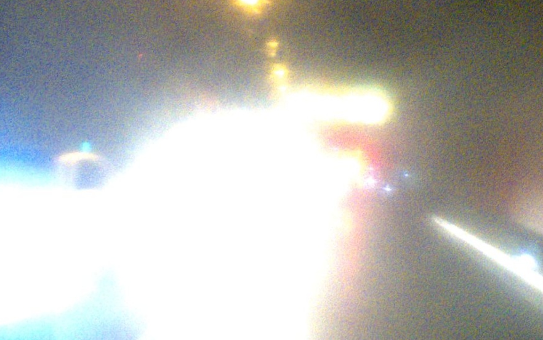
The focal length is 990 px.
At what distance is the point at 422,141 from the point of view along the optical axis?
76239 millimetres

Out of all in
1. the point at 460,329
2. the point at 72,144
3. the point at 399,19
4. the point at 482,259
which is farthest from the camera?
the point at 399,19

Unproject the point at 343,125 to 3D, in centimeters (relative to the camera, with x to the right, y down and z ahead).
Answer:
(555, -331, 7683)

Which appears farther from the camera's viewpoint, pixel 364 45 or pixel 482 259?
pixel 364 45

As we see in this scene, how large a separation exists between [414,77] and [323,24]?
26.2 feet

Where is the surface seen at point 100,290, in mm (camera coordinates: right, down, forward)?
(-1666, 1123, 10004)

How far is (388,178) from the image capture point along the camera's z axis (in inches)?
3018

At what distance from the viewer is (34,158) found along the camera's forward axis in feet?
32.6

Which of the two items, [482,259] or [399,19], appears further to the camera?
[399,19]

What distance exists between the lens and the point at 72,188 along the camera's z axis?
10127 mm

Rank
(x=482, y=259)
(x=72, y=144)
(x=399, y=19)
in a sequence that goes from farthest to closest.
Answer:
(x=399, y=19)
(x=482, y=259)
(x=72, y=144)

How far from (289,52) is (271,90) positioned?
3167mm

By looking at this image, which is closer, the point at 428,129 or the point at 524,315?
the point at 524,315

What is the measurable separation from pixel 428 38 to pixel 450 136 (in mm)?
7381

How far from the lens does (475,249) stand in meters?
15.0

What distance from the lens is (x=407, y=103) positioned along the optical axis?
7635 centimetres

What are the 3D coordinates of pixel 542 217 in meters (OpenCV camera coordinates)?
(4.65, 0.78, 16.72)

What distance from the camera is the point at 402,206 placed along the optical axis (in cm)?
7638

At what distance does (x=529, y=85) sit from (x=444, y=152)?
57.6m

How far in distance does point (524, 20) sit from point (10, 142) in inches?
434

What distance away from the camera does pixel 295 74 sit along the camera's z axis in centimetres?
7665

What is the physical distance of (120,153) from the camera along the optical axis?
11.4 meters

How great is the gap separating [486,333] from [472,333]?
116 millimetres
